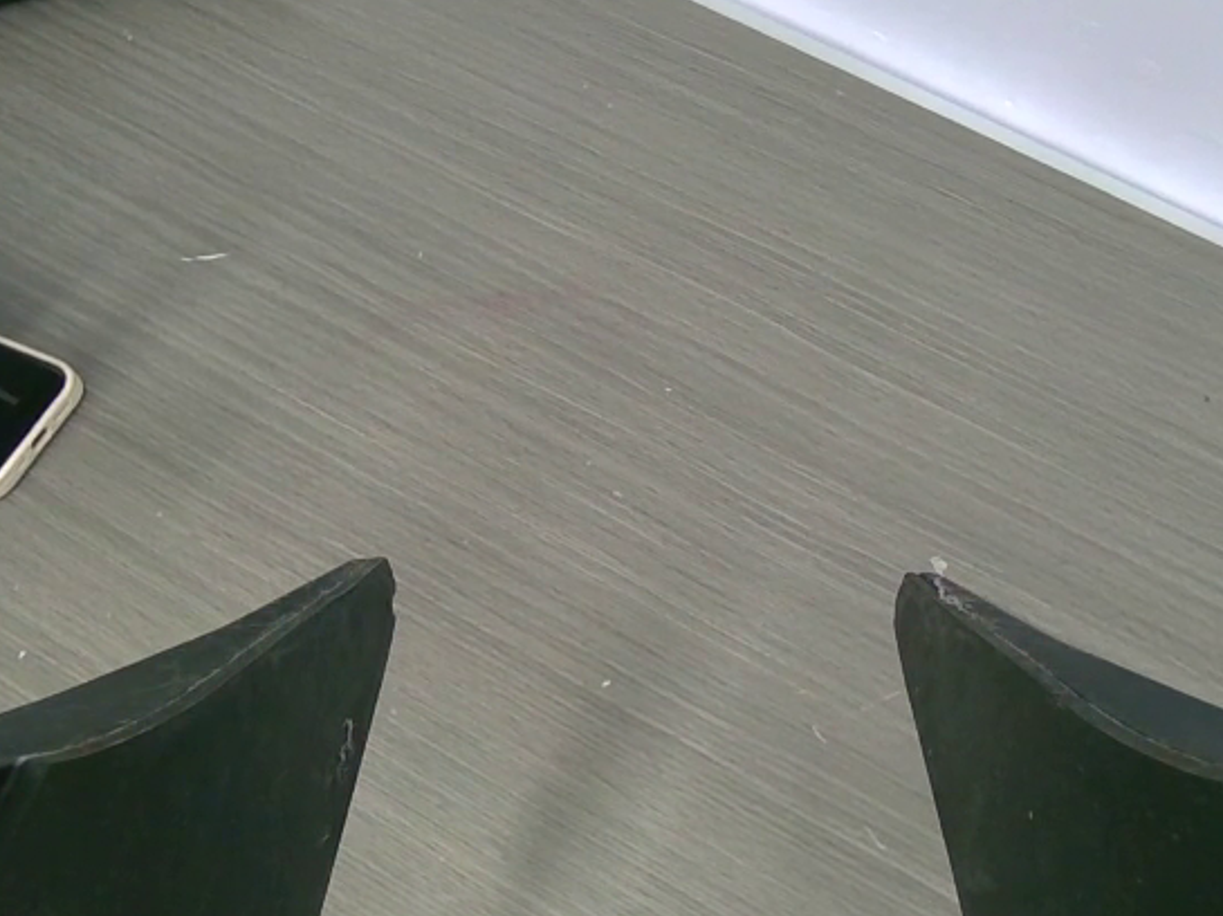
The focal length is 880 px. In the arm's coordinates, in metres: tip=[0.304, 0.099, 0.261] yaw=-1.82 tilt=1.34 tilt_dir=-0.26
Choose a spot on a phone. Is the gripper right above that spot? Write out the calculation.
Phone: at (7, 396)
Spot straight below the gripper: (600, 792)
Gap right in the picture ≈ -0.288 m
Gap up in the picture ≈ 0.169 m
Picture right, in the arm's axes = (cos(yaw), sin(yaw)) = (cos(-1.82), sin(-1.82)) = (-0.247, -0.969)
Picture up, in the arm's axes = (-sin(yaw), cos(yaw)) = (0.969, -0.247)
Move = gap right × picture right + gap up × picture up = -0.288 × (-0.247, -0.969) + 0.169 × (0.969, -0.247) = (0.235, 0.237) m
New position = tip + move = (0.304, 0.099) + (0.235, 0.237) = (0.539, 0.336) m
Distance to move = √(0.235² + 0.237²) = 0.334 m
Lined up (within 0.02 m)? 0.334 ≥ 0.02, so no
